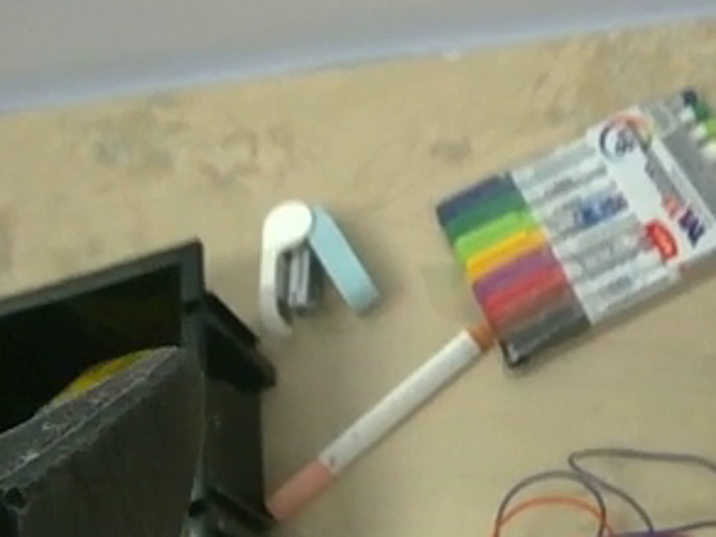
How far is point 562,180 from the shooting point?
0.505 m

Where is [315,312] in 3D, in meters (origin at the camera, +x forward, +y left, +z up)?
(0.531, 0.019, -0.022)

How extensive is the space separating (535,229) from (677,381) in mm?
101

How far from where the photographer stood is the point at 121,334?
50.4 cm

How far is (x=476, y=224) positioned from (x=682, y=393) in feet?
0.427

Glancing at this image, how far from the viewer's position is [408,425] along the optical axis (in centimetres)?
48.1

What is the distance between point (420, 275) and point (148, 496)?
39.1 cm

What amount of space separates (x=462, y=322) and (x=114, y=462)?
1.252 ft

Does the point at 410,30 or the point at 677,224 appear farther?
the point at 410,30

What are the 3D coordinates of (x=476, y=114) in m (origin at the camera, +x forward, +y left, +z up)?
(0.562, -0.064, 0.082)

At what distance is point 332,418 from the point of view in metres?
0.498

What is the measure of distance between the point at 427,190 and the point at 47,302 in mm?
187

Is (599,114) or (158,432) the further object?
(599,114)

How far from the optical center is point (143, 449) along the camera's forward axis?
13.1cm

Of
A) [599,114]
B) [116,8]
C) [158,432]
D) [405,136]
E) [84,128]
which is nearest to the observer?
[158,432]

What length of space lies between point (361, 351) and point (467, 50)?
187 millimetres

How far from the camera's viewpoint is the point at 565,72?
55.4cm

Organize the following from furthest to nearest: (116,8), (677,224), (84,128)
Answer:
(84,128)
(116,8)
(677,224)

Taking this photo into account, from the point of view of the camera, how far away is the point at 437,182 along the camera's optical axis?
0.547 metres

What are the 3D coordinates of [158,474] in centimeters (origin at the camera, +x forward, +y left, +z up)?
(13.6, 2.4, -2.5)

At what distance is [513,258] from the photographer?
492 mm

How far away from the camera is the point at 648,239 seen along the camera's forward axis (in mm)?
469

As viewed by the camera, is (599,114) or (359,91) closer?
(599,114)
